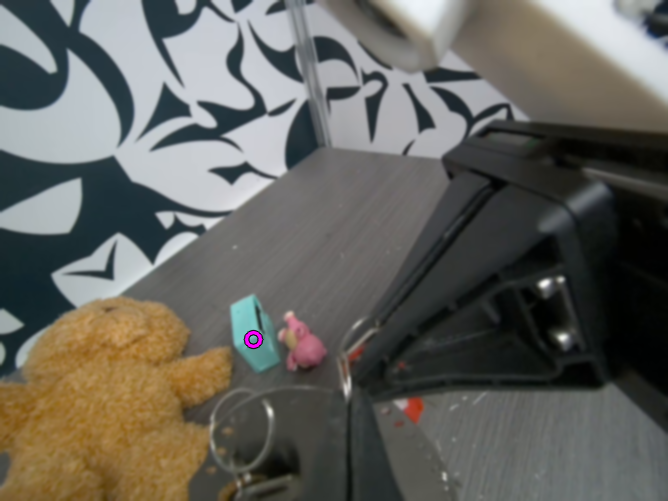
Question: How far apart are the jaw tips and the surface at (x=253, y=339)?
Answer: 0.230 meters.

